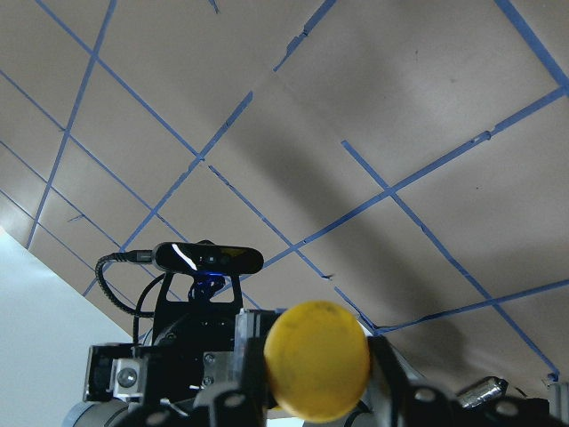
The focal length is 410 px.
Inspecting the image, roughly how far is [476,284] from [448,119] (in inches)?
11.10

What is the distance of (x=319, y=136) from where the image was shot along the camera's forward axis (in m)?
0.596

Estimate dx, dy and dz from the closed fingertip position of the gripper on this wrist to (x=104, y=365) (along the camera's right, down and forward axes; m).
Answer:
(-0.109, 0.022, 0.058)

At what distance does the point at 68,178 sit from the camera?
969 mm

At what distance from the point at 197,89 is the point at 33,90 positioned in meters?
0.415

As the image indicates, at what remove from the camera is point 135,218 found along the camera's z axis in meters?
0.951

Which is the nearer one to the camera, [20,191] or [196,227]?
[196,227]

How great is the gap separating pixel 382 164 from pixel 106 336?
1276 millimetres

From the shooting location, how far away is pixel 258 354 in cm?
14.2

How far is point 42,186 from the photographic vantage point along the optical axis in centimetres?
105.2

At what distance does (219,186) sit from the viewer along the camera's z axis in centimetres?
75.5

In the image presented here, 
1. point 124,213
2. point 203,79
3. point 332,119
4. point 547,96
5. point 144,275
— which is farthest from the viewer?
point 144,275

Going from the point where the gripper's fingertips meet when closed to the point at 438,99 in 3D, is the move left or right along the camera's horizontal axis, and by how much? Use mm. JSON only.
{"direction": "right", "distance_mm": 168}

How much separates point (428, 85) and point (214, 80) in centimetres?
30.6

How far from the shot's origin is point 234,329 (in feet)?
0.930

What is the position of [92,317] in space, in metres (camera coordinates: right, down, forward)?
(-0.690, 0.373, 1.441)

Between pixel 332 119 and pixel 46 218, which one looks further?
pixel 46 218

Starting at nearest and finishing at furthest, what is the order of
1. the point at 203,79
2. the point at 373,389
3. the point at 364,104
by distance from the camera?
the point at 373,389 → the point at 364,104 → the point at 203,79

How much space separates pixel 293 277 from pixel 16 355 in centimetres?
103.6

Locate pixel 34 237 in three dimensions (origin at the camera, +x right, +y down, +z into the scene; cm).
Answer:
(-79.9, 8.2, 128.2)

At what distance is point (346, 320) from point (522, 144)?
17.27 inches

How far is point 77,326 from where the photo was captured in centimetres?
141.1

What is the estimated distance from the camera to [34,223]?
121.8 cm

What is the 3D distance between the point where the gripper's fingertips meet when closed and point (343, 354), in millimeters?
26

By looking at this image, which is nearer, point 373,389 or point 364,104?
point 373,389

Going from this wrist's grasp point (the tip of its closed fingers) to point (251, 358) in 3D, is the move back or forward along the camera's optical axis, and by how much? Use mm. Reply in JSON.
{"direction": "back", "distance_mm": 20}

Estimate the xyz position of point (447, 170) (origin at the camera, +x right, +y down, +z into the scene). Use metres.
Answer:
(0.209, -0.054, 0.543)
